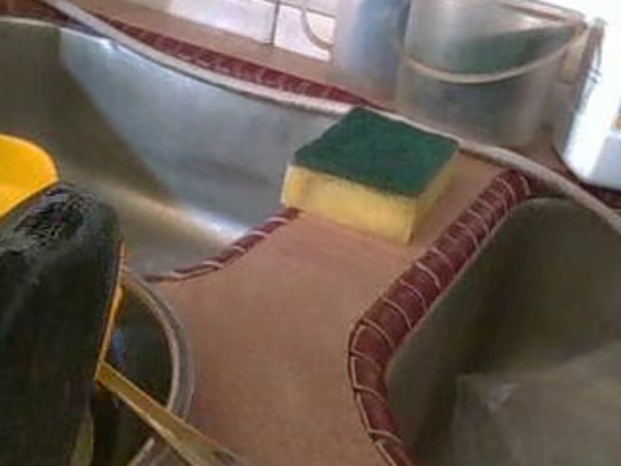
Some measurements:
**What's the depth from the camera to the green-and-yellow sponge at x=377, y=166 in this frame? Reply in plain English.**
Somewhere near 15.0 in.

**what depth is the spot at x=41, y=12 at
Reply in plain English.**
25.6 in from the camera.

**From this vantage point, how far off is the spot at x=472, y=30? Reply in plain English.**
Roughly 17.4 in.

